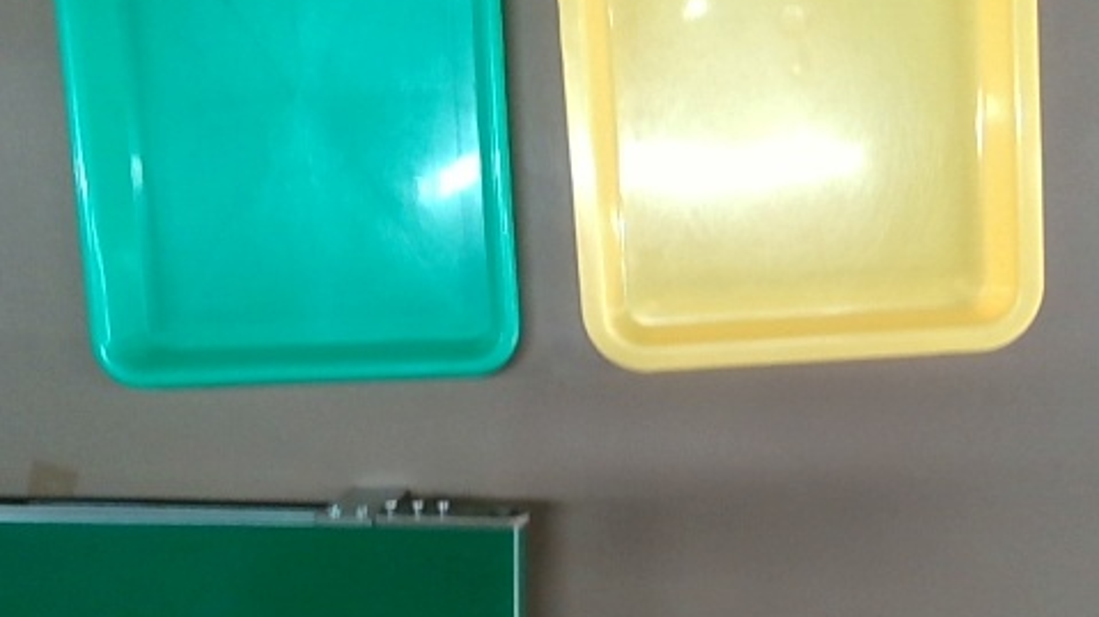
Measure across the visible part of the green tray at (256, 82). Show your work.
Actual span ≈ 25.1 cm
Endpoints: (66, 92), (504, 69)
Apparent span = √((504 - 66)² + (92 - 69)²) = 439 px
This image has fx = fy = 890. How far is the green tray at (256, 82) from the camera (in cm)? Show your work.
Depth = focal length · actual span / apparent span = 890 · 25.1 / 439 = 50.9 cm
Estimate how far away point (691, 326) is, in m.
0.533
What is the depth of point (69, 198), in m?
0.531
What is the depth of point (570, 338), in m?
0.537
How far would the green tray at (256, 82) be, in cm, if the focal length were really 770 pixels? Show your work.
Depth = focal length · actual span / apparent span = 770 · 25.1 / 439 = 44.0 cm
